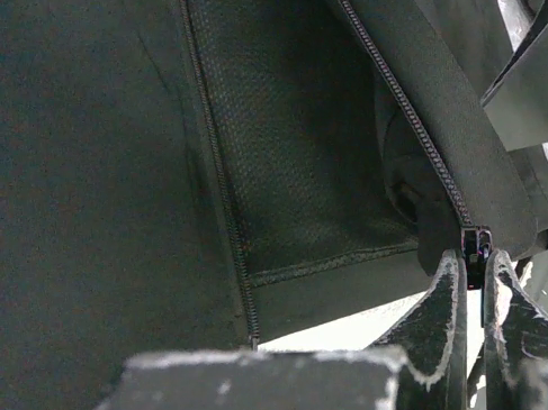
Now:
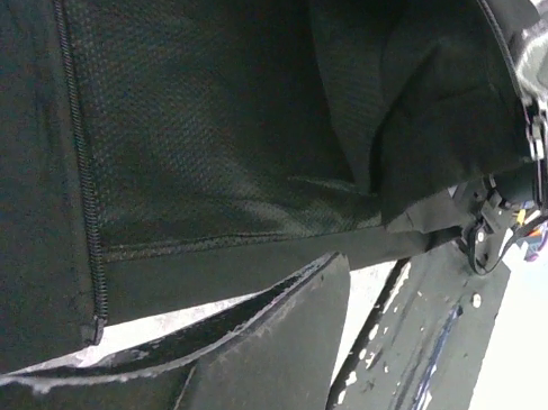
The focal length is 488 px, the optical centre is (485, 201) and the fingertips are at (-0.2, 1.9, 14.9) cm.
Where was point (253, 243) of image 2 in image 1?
[377, 257]
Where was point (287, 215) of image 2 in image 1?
[404, 228]
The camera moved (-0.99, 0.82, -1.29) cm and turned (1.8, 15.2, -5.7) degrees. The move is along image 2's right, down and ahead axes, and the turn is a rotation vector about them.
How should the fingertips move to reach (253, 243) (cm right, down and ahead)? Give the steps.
Match in image 1: (377, 257)
Lens distortion: small
Corrected for the turn = (377, 257) rotated by (-1.8, -15.2, 5.7) degrees = (222, 260)
Shift in x = 222 − 253 = -31 px
Pixels from centre = 222 − 485 = -263 px
Depth = (focal length × move right − pixels from centre × move ahead) / shift = (488 × (-0.99) − (-263) × (-1.29)) / (-31) = (-483.12 − 339.27) / (-31) = -822.39 / (-31) = 26.5 cm
Right of the camera = (x − centre x) × depth / focal length = (253 − 485) × 26.5 / 488 = -12.6 cm
Down from the camera = (y − centre y) × depth / focal length = (243 − 201) × 26.5 / 488 = 2.3 cm
From the fingertips = (right, down, depth) − fingertips = (-12.6, 2.3, 26.5) − (-0.2, 1.9, 14.9) = (-12.4, 0.4, 11.6) cm
If I closed now, would that point be between the fingertips? no
